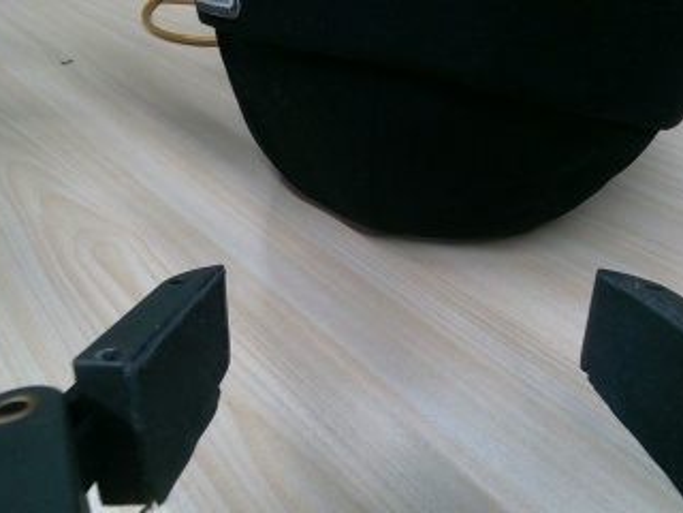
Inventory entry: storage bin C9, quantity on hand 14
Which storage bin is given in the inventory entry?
The storage bin is C9.

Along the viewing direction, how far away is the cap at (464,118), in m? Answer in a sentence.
It's about 0.140 m away.

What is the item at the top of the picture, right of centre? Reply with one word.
Cap

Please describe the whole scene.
A black cap rests on a pale surface with a wood-grain pattern, and a tan loop pokes out beside it. The two dark jaws of a gripper reach in from the lower left and lower right, with nothing held between them.

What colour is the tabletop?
Light beige wood

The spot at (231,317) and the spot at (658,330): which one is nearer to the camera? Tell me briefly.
Looks like the spot at (658,330).

